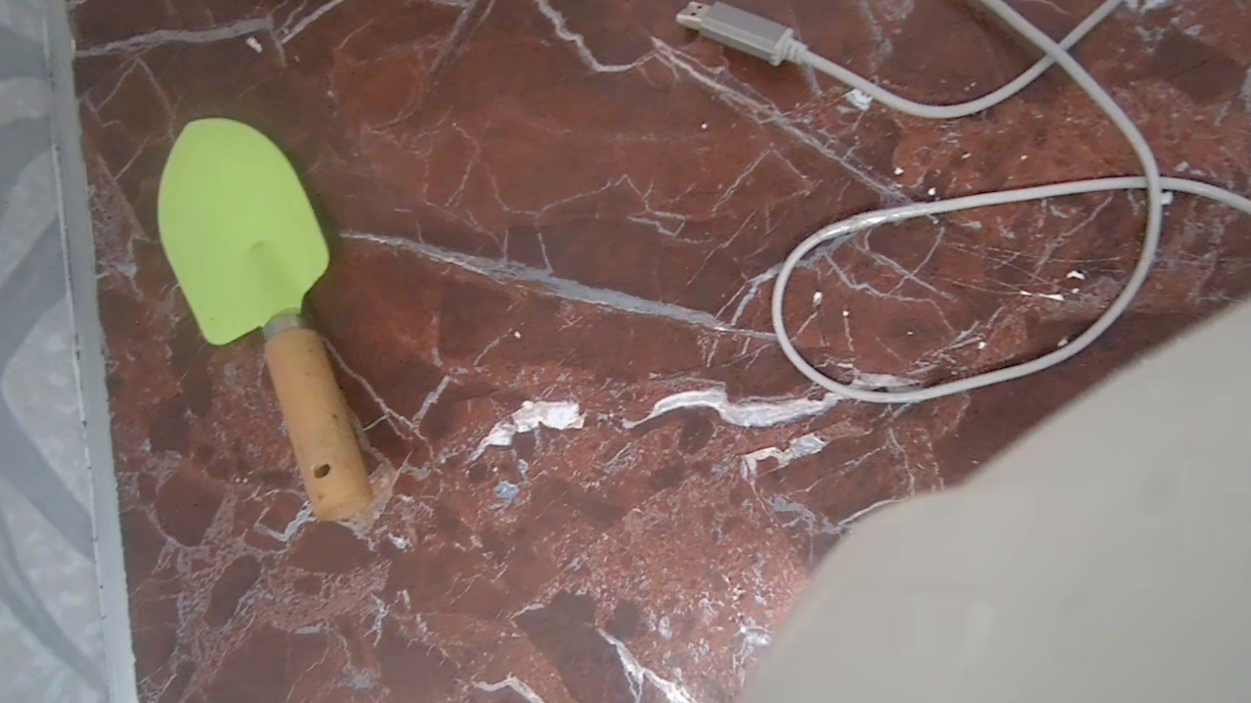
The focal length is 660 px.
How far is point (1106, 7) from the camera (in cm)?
25.7
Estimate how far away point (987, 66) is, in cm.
26.9
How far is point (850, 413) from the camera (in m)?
0.277
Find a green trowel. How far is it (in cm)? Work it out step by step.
Pixel: (240, 235)
Edge pixels: (190, 123), (365, 509)
Apparent size = √((365 − 190)² + (509 − 123)²) = 424 px
Physical size ≈ 19.5 cm
Distance from the camera = focal length × physical size / apparent size = 660 × 19.5 / 424 = 30.4 cm
